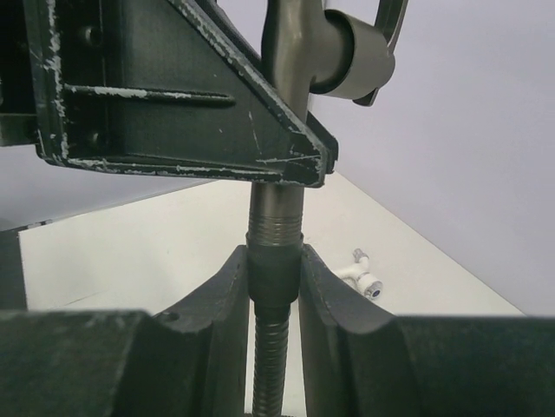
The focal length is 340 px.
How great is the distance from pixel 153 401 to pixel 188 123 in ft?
0.27

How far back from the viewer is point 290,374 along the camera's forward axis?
460mm

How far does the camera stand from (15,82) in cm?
9.7

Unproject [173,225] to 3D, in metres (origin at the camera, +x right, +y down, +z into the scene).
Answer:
(-0.207, 0.025, 0.669)

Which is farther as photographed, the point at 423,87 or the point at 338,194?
the point at 338,194

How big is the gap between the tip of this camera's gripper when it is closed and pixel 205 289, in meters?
0.06

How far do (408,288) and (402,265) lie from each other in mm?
56

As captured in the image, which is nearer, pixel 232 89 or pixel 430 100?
pixel 232 89

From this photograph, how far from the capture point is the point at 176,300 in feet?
1.75

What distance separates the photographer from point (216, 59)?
9.8 centimetres

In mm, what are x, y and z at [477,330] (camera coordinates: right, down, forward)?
(20, 12, 33)

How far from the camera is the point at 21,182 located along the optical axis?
2.119ft

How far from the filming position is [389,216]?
76.1cm

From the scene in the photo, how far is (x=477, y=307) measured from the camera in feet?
1.92

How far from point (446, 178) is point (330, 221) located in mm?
239

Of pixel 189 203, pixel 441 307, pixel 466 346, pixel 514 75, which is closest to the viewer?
pixel 466 346

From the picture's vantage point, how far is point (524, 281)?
57.1 cm

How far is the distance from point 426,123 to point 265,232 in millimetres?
618

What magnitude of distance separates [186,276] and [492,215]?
0.54 meters

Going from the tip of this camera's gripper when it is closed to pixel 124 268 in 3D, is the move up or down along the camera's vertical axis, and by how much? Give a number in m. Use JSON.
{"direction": "down", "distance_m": 0.077}

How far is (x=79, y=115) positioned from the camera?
0.325 feet

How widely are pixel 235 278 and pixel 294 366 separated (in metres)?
0.42

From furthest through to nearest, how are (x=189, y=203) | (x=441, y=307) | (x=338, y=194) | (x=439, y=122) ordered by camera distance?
(x=338, y=194)
(x=189, y=203)
(x=439, y=122)
(x=441, y=307)

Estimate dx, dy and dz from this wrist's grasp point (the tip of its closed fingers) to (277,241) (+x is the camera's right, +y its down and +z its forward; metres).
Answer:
(0.001, -0.007, -0.026)

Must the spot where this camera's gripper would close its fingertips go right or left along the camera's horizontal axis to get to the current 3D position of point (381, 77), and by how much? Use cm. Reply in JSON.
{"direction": "right", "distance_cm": 4.2}

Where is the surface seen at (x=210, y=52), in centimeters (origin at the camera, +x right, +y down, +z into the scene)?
(-2.0, -4.6, 9.8)
